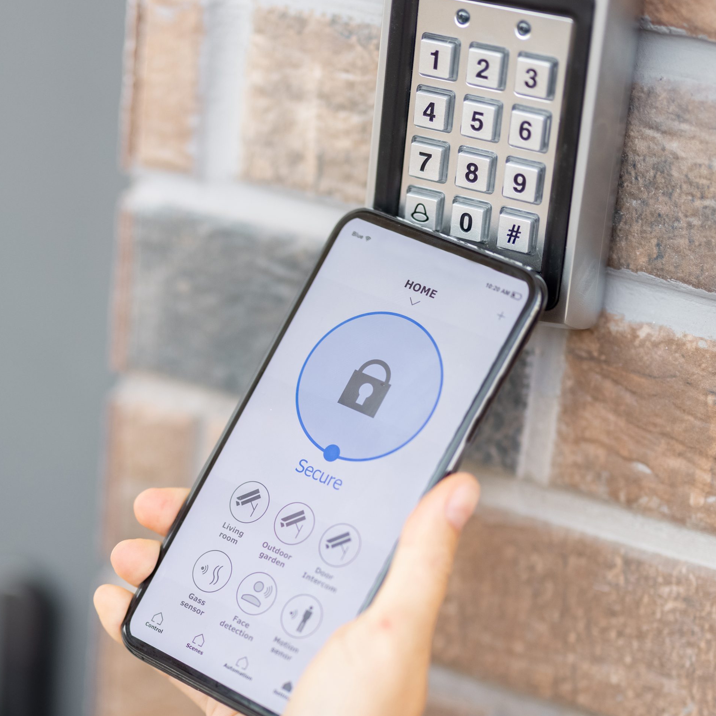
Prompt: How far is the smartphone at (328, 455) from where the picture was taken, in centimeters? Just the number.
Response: 45.6

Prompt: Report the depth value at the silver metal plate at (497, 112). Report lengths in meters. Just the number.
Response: 0.436

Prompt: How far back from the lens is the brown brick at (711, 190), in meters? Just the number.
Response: 0.438

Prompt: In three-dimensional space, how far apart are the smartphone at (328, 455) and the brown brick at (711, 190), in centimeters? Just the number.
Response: 15.2

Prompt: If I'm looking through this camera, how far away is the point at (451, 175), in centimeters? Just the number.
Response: 44.9

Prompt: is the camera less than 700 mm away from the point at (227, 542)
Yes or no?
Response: Yes.

